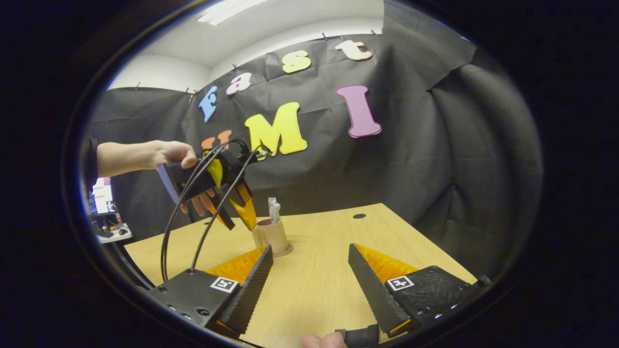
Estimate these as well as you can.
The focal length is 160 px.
(1) How far back from the lens is the point at (374, 181)?
Solution: 68.1 cm
(2) Which is closer: the point at (272, 292), the point at (315, 212)?
Solution: the point at (272, 292)
(3) Out of the point at (292, 263) and the point at (425, 101), which is closer in?
Solution: the point at (292, 263)
(4) Checking: how far is the point at (350, 122) from my camera right now?
Solution: 65.1 cm
(5) Checking: how far is the point at (315, 71) from my camera right now?
Solution: 71.6 cm
